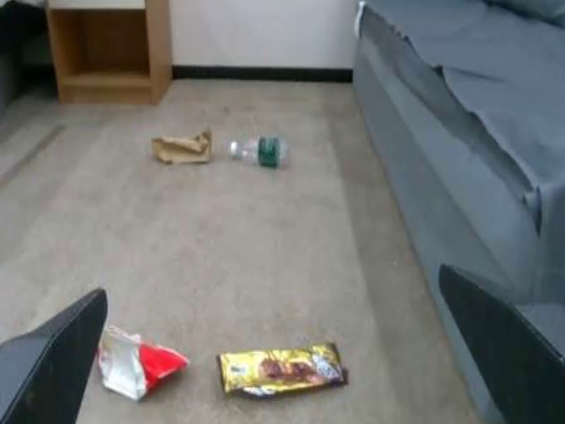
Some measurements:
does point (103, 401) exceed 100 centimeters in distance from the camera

No.

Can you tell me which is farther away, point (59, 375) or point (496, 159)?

Point (496, 159).

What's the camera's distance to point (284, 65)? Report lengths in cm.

About 192.1 centimeters.

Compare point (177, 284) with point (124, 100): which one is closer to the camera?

Point (177, 284).

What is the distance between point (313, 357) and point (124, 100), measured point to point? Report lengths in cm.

About 127.9 centimeters.

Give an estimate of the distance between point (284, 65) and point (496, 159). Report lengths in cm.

About 143.4 centimeters.

